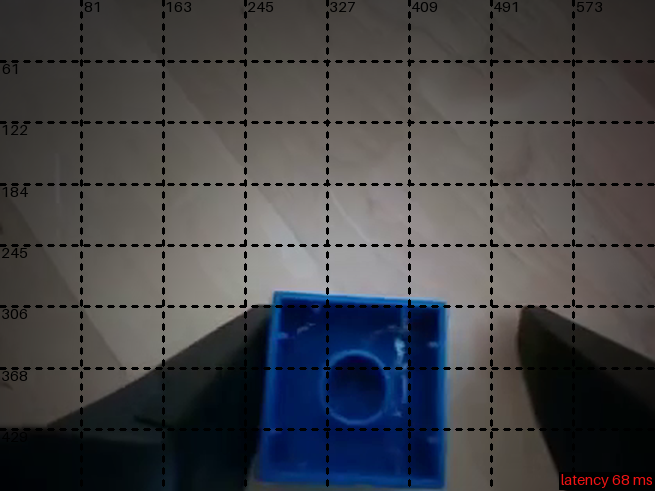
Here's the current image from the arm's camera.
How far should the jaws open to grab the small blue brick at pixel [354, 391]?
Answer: 31 millimetres
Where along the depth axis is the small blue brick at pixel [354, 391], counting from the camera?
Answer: 92 millimetres
